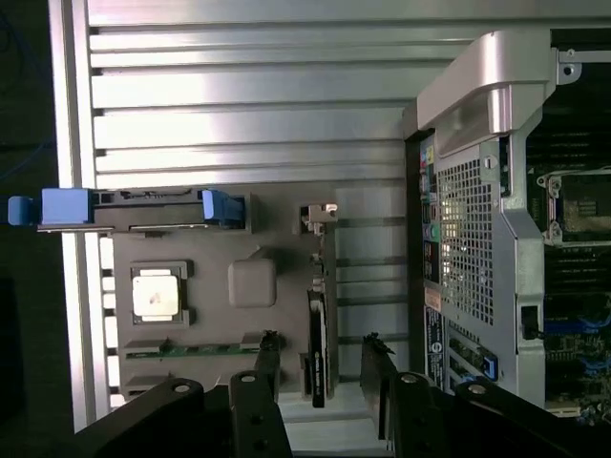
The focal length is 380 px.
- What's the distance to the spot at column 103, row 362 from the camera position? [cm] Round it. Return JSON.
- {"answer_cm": 38}
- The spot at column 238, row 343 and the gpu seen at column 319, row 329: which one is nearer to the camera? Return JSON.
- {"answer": "gpu seen at column 319, row 329"}
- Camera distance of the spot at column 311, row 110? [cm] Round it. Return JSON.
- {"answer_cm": 37}
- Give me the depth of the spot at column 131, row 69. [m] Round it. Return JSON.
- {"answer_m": 0.37}
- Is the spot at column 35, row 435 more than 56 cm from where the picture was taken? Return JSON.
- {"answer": true}
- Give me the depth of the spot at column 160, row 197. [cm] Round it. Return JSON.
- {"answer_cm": 22}
